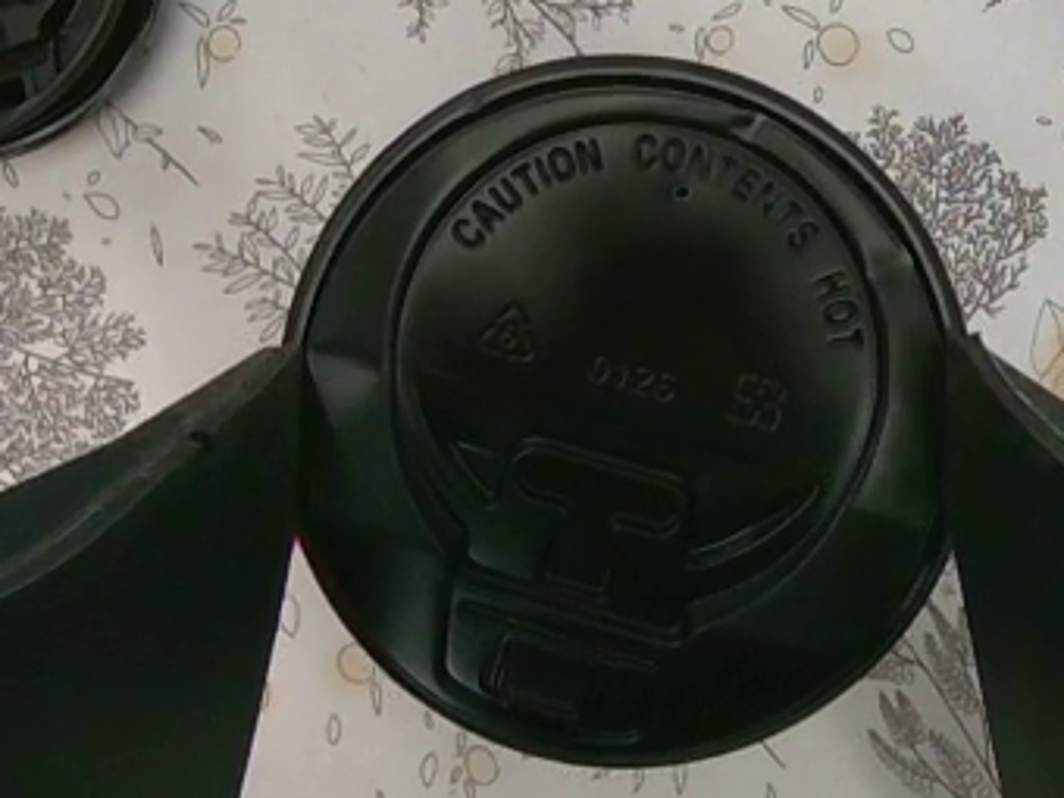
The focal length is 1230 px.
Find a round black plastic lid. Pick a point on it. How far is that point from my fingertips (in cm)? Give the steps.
Where the fingertips would meet: at (628, 378), depth ≈ 14.9 cm
Round black plastic lid: at (627, 323), depth ≈ 14.3 cm
Ahead = object depth − fingertip depth = 14.3 − 14.9 = -0.6 cm
Right of the fingertips ≈ 0.0 cm
Down from the fingertips ≈ -0.7 cm
Total distance = √(ahead² + right² + down²) = √((-0.6)² + 0.0² + (-0.7)²) = 0.9 cm
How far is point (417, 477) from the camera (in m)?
0.143
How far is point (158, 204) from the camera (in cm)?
26.9
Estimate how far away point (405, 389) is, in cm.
14.3
